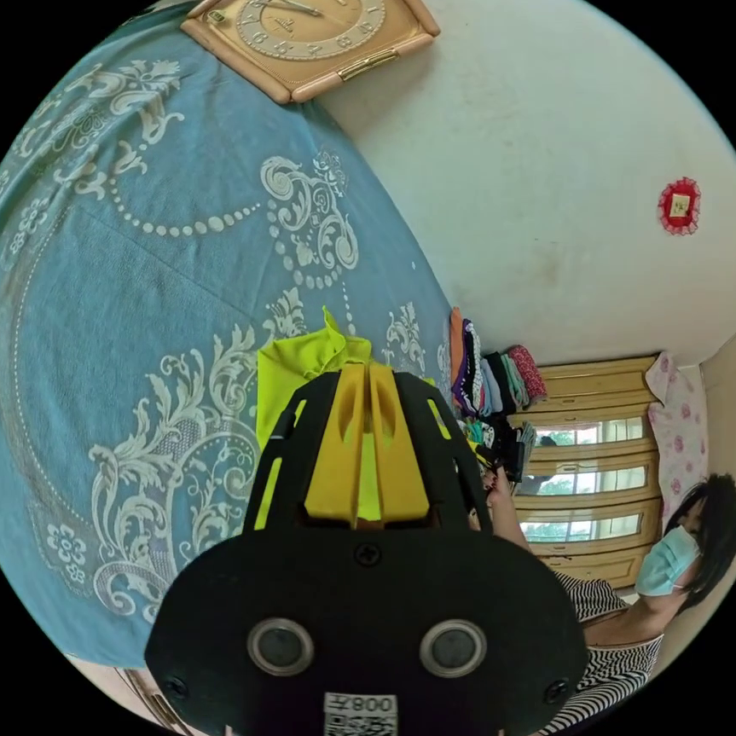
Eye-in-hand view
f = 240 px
(1) What's the depth of point x=187, y=518 in this frame in mm?
Solution: 172 mm
(2) Give the depth of point x=222, y=352 relative to the camera. [mm]
Solution: 239 mm
(3) Tell me: point x=193, y=231 or point x=295, y=318, which is nearer the camera?
Solution: point x=193, y=231
(4) What is the depth value of point x=408, y=240 in mm?
Solution: 746 mm
(5) Measure point x=498, y=299 to point x=222, y=352, straight line. [mm]
Solution: 1268 mm
(6) Camera-to-point x=281, y=402 range in mm?
Solution: 277 mm
(7) Camera distance of point x=498, y=299 in mm?
Solution: 1119 mm
